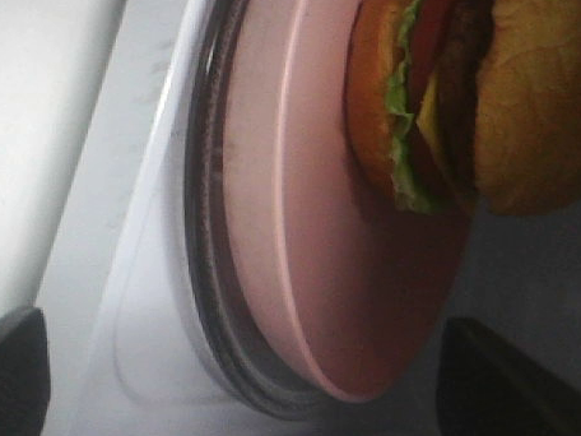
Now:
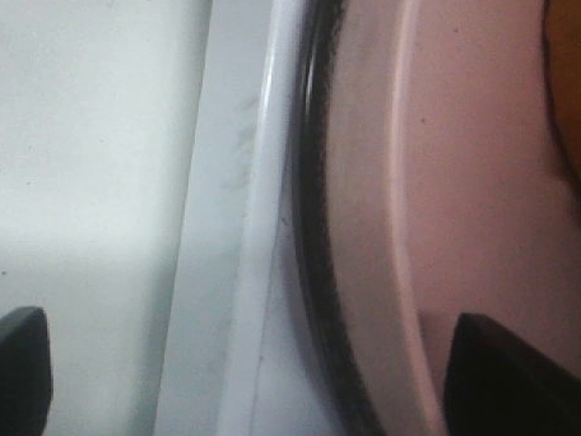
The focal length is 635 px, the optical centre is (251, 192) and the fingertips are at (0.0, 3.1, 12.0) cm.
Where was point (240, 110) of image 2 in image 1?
[157, 48]
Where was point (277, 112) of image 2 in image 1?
[185, 55]
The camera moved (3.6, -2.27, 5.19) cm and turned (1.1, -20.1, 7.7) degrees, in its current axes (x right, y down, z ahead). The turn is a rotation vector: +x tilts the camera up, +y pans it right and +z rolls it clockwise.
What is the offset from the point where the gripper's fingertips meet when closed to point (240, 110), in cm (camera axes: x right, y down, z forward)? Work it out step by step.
Match in image 1: (157, 48)
Lens distortion: small
Without the rotation = (157, 48) rotated by (-1.1, 20.1, -7.7) degrees = (364, 59)
Disparity in x = 364 - 240 = 124 px
Pixels from centre = 364 - 251 = 113 px
Depth = (focal length · move right - pixels from centre · move ahead) / disparity = (635 · 3.6 - 113 · 5.19) / 124 = (2286 - 586.47) / 124 = 1699.53 / 124 = 13.7 cm
Right of the camera = (x - centre x) · depth / focal length = (240 - 251) · 13.7 / 635 = -0.2 cm
Down from the camera = (y - centre y) · depth / focal length = (110 - 192) · 13.7 / 635 = -1.8 cm
Offset = (right, down, depth) - fingertips = (-0.2, -1.8, 13.7) - (0.0, 3.1, 12.0) = (-0.2, -4.9, 1.7) cm
Between the fingers? no
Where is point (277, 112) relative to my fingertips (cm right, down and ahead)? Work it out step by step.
Match in image 1: (185, 55)
Lens distortion: small
Without the rotation = (185, 55) rotated by (-1.1, 20.1, -7.7) degrees = (393, 60)
Disparity in x = 393 - 277 = 116 px
Pixels from centre = 393 - 251 = 142 px
Depth = (focal length · move right - pixels from centre · move ahead) / disparity = (635 · 3.6 - 142 · 5.19) / 116 = (2286 - 736.98) / 116 = 1549.02 / 116 = 13.4 cm
Right of the camera = (x - centre x) · depth / focal length = (277 - 251) · 13.4 / 635 = 0.5 cm
Down from the camera = (y - centre y) · depth / focal length = (112 - 192) · 13.4 / 635 = -1.7 cm
Offset = (right, down, depth) - fingertips = (0.5, -1.7, 13.4) - (0.0, 3.1, 12.0) = (0.5, -4.8, 1.4) cm
Between the fingers? no
